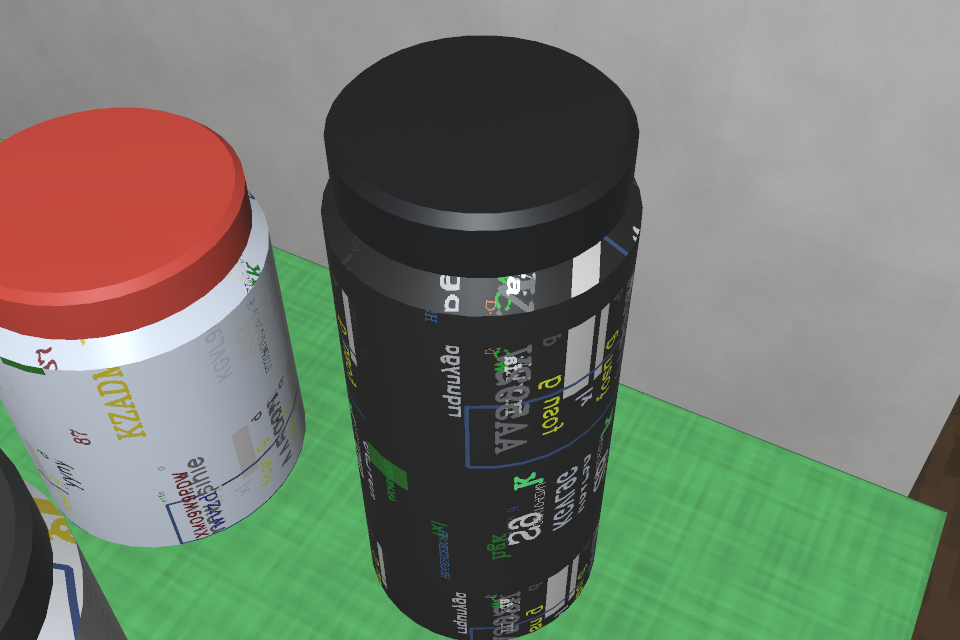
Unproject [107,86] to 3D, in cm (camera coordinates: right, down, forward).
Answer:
(-24.4, -15.3, 70.4)

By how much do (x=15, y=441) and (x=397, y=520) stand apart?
14.9cm

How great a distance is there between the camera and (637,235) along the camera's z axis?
20.4cm

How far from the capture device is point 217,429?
27.5 cm

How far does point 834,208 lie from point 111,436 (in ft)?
1.148

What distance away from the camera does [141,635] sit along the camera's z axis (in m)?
0.288

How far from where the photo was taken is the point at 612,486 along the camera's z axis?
0.320 metres

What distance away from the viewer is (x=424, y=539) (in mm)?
249

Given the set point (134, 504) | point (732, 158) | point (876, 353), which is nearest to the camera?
point (134, 504)

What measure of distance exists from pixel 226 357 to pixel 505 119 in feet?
0.345

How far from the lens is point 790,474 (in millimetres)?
323

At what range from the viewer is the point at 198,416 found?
0.268 metres

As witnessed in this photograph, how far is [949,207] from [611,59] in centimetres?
16.2

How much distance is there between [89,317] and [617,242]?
11.8cm

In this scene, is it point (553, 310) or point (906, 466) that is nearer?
point (553, 310)

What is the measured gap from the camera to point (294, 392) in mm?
309

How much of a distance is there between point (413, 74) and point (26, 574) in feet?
0.363

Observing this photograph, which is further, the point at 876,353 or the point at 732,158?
the point at 876,353

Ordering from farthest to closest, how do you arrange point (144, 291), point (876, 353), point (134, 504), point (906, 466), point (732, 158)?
1. point (906, 466)
2. point (876, 353)
3. point (732, 158)
4. point (134, 504)
5. point (144, 291)

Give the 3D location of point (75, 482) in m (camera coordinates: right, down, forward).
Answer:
(-0.106, 0.042, 0.281)

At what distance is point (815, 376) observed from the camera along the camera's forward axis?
1.860 ft

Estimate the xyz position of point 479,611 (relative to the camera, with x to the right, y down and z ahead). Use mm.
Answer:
(0, 73, 268)
